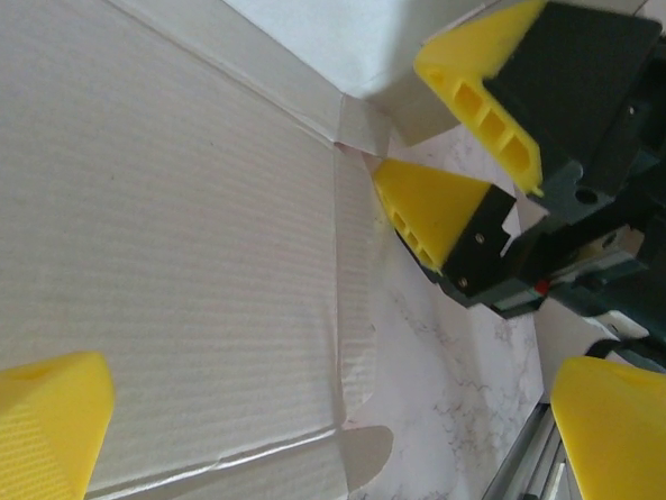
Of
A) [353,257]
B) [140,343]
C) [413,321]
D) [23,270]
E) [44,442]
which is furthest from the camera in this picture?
[413,321]

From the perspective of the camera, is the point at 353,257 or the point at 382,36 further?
the point at 353,257

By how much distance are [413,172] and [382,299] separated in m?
0.071

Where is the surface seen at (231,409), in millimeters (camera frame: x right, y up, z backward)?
(-32, -51, -141)

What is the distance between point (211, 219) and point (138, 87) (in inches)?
1.77

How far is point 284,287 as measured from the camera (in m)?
0.170

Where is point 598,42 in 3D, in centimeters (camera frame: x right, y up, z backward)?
(7.7, 6.0, -12.6)

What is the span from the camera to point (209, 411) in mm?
133

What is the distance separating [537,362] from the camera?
53.3 centimetres

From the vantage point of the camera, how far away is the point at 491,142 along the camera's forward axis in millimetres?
137

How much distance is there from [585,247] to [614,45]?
0.068 m

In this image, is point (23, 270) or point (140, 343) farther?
point (140, 343)

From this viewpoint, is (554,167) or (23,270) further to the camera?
(554,167)

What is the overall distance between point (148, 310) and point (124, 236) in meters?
0.021

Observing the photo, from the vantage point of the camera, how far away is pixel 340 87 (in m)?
0.222

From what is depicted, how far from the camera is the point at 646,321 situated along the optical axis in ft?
0.521

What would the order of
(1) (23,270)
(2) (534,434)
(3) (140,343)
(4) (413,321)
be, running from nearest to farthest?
(1) (23,270) → (3) (140,343) → (4) (413,321) → (2) (534,434)

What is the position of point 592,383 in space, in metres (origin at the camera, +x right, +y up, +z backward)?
(0.048, -0.025, -0.082)

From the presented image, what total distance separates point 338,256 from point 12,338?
132mm

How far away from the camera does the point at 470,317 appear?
34.7 cm

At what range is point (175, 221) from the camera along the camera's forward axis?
13.2 cm

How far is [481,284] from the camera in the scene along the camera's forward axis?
214 millimetres

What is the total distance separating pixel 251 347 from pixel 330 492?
73 millimetres
